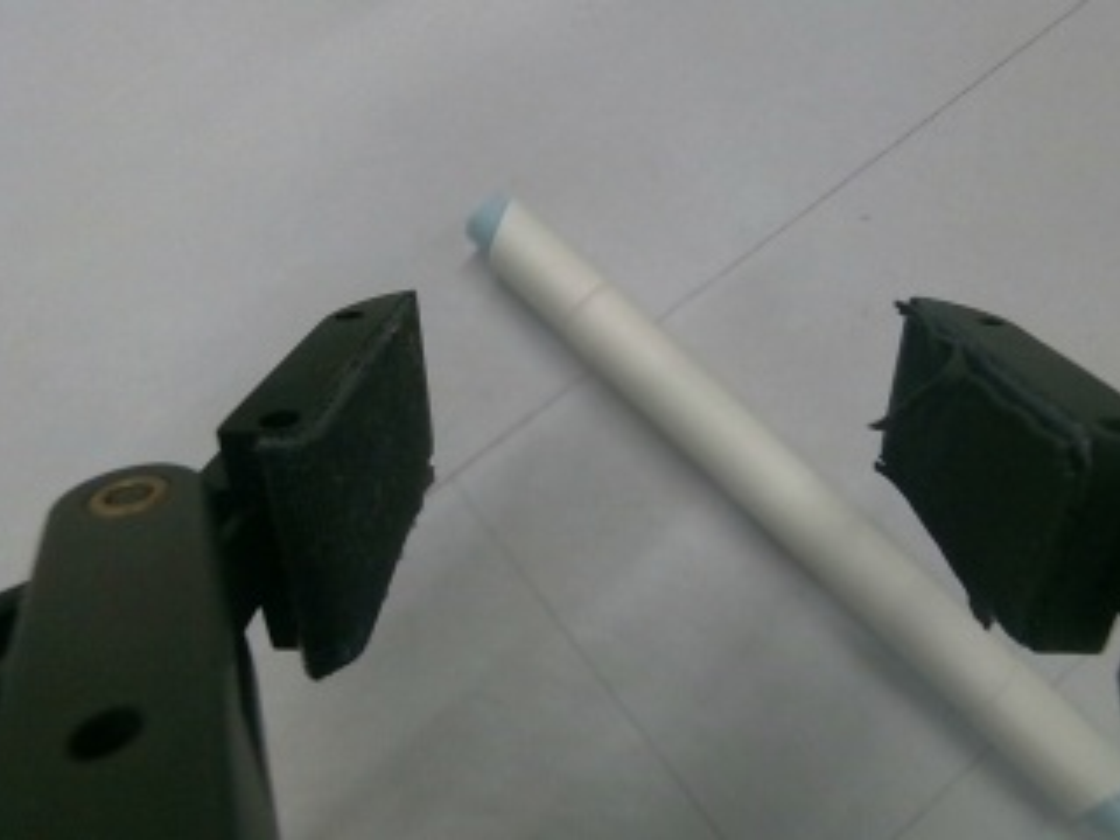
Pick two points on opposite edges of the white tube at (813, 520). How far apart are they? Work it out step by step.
Real size ≈ 1.1 cm
Edge pixels: (788, 547), (834, 499)
Apparent size = sqrt((834 - 788)^2 + (547 - 499)^2) = 66 px
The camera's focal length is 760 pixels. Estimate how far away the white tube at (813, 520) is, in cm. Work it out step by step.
Depth = focal length * real size / apparent size = 760 * 1.1 / 66 = 12.7 cm
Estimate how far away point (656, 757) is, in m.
0.124
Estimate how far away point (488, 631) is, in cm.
12.9
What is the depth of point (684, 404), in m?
0.130
